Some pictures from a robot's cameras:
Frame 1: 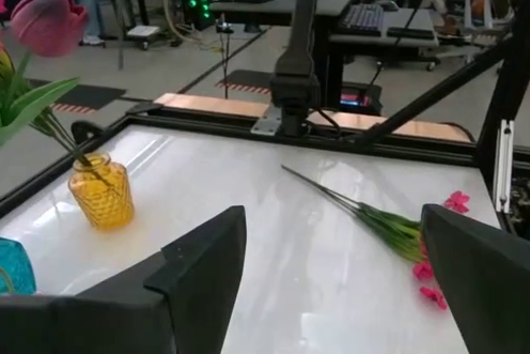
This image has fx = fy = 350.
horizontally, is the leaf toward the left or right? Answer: left
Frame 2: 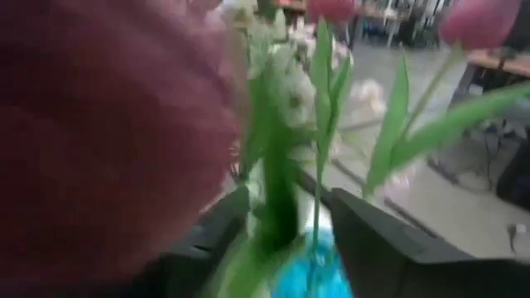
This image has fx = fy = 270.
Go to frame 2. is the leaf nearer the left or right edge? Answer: right
